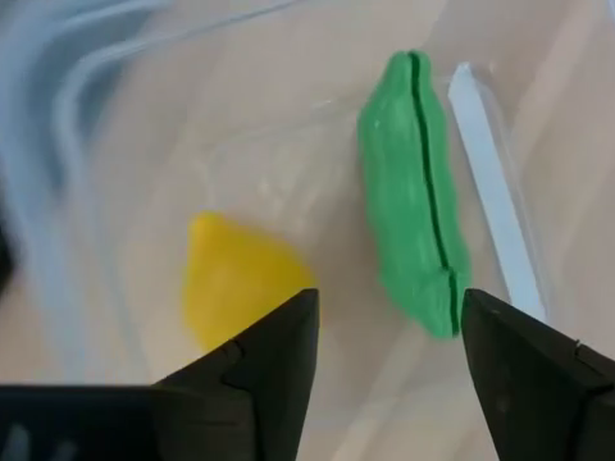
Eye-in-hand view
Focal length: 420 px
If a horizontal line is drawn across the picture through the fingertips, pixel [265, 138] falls above it.
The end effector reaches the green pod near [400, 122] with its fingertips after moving 0.2 in right, 1.7 in up and 1.6 in forward.
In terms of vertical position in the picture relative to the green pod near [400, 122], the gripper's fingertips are further down.
